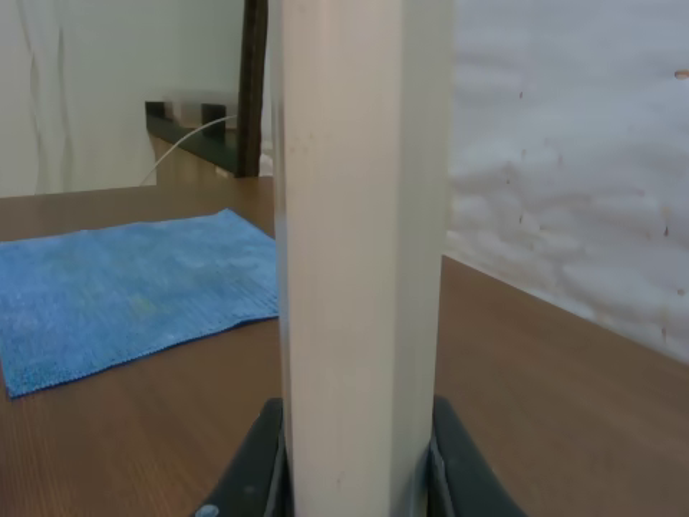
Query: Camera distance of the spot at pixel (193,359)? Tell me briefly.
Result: Looks like 379 mm.
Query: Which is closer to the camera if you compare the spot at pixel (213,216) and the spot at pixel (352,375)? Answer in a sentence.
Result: The spot at pixel (352,375) sits closer.
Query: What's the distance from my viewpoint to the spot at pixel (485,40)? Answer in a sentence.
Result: It's about 553 mm away.
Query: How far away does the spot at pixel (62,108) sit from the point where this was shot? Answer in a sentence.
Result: I'd say 1491 mm.
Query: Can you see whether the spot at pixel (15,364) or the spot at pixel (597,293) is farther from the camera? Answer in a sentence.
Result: The farther one is the spot at pixel (597,293).
